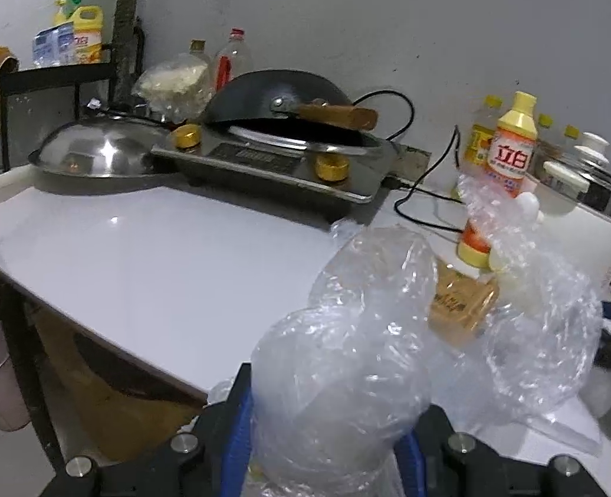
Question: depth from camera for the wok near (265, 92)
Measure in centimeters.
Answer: 55.8 centimeters

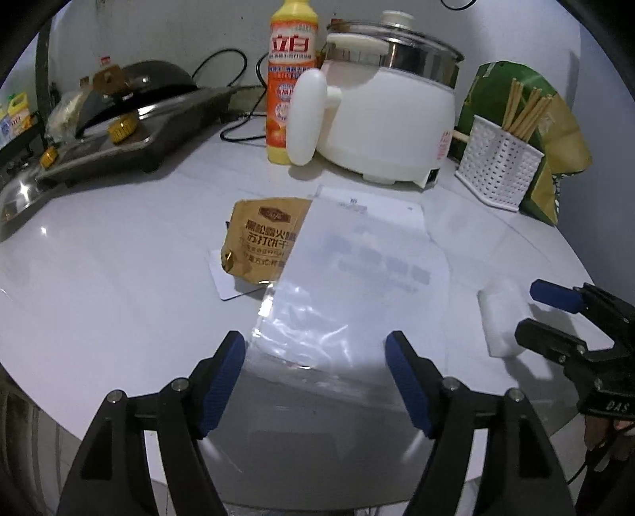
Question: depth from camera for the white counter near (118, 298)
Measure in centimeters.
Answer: 13.7 centimeters

